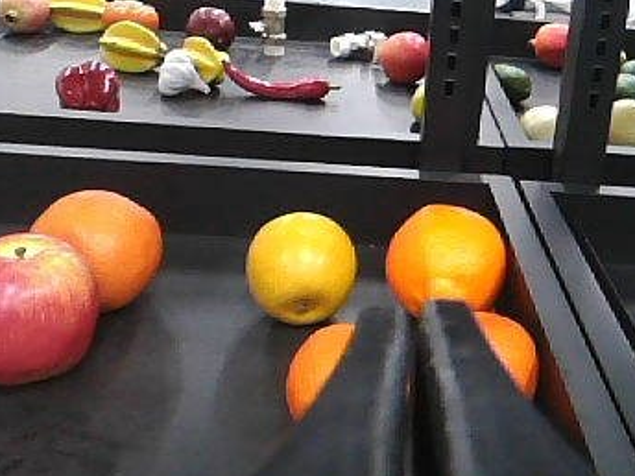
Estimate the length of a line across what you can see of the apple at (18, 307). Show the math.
Actual span ≈ 9.5 cm
Edge pixels: (4, 237), (33, 381)
Apparent span = √((33 - 4)² + (381 - 237)²) = 147 px
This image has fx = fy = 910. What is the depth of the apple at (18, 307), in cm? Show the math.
Depth = focal length · actual span / apparent span = 910 · 9.5 / 147 = 58.8 cm
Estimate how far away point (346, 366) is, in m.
0.104
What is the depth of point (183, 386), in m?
0.608
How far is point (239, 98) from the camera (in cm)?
124.3
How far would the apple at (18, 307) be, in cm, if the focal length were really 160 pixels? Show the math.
Depth = focal length · actual span / apparent span = 160 · 9.5 / 147 = 10.3 cm
